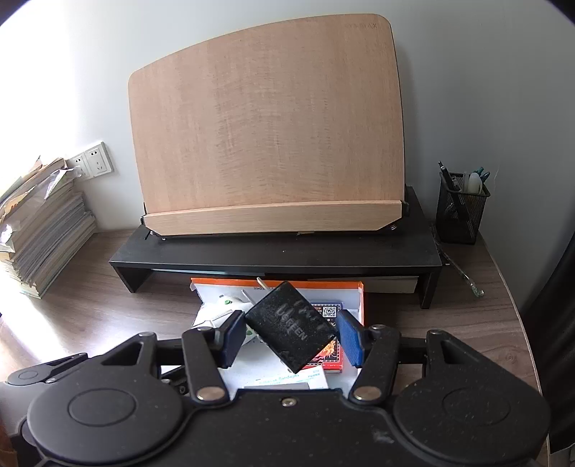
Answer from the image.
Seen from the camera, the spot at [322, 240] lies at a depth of 328 millimeters.
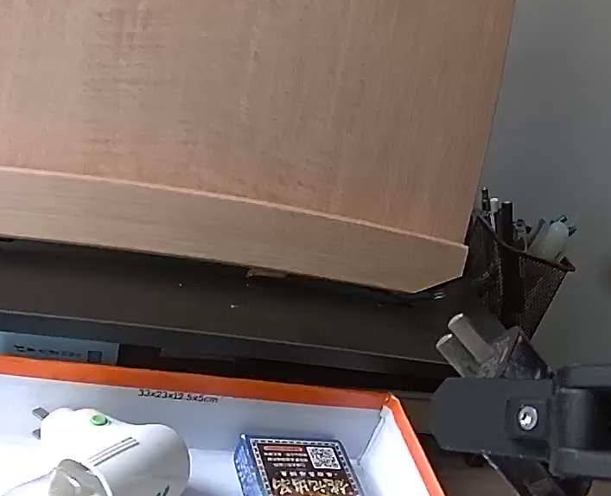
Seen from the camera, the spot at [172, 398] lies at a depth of 300 millimeters.
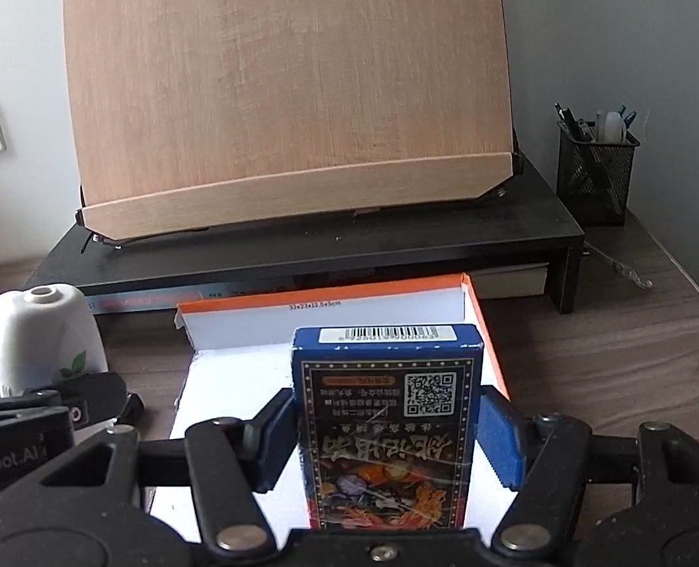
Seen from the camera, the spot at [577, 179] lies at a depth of 463 millimeters.
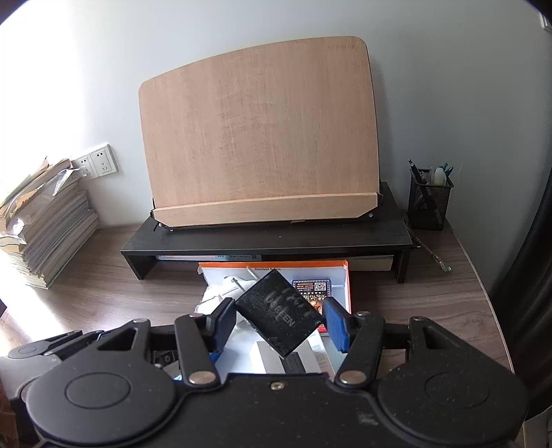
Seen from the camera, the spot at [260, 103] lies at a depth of 335 millimeters.
